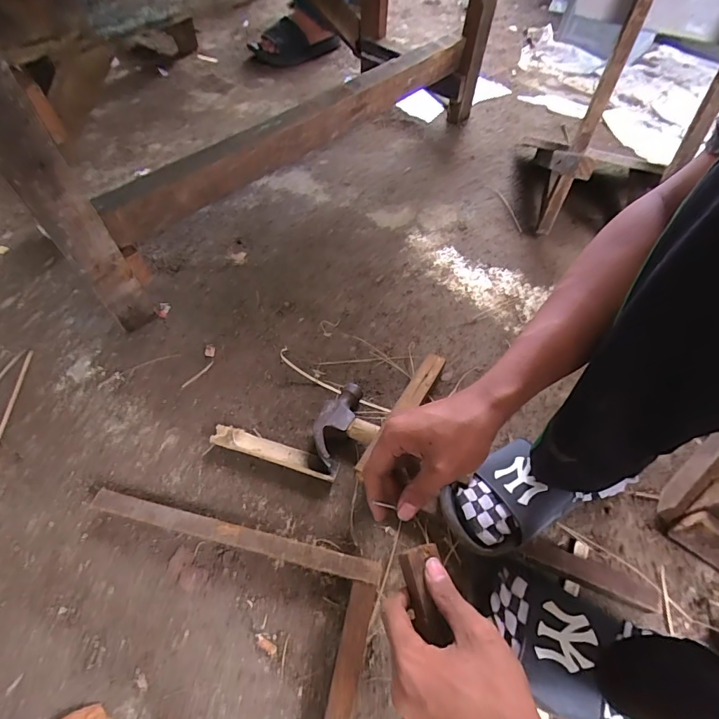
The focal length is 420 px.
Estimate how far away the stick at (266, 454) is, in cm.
57.6
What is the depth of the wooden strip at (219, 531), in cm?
51.0
